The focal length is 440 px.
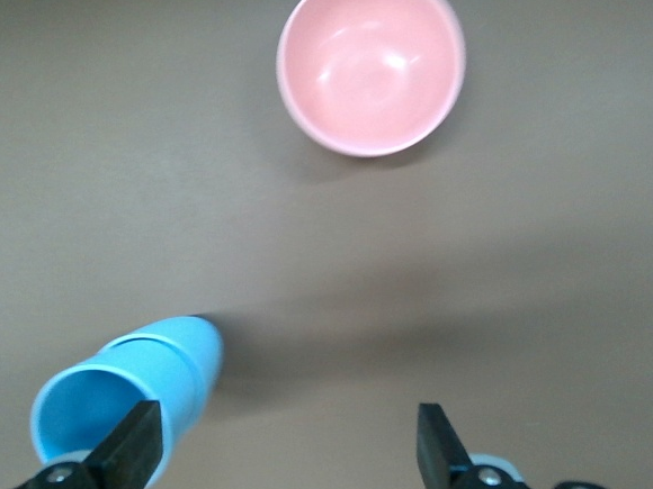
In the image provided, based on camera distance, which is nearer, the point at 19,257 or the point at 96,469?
the point at 96,469

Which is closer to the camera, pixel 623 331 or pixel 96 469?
pixel 96 469

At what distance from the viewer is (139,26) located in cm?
37.4

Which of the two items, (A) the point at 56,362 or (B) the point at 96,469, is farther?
(A) the point at 56,362

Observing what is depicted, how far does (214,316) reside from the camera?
1.281 feet

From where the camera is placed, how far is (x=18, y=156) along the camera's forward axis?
0.380m

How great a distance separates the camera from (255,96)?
0.377 meters

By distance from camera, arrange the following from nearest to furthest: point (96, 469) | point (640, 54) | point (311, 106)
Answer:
point (96, 469) < point (311, 106) < point (640, 54)

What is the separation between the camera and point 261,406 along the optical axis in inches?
15.60

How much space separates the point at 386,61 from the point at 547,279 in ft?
0.778

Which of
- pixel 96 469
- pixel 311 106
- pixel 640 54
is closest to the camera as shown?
pixel 96 469

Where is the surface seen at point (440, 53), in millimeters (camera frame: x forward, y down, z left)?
(338, -147, -88)

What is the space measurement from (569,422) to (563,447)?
0.084 ft

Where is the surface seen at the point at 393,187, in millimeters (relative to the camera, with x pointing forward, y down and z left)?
(384, -50, -59)

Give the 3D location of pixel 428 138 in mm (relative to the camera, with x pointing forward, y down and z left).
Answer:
(381, -92, -88)

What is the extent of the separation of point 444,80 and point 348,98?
3.09 inches

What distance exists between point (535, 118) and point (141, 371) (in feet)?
1.199

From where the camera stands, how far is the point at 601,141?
381 mm

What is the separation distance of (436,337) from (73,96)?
15.14 inches

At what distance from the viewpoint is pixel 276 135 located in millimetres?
380

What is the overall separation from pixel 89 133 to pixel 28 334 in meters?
0.192

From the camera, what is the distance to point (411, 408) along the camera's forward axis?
39.7 cm

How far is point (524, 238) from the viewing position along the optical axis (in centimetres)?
38.7
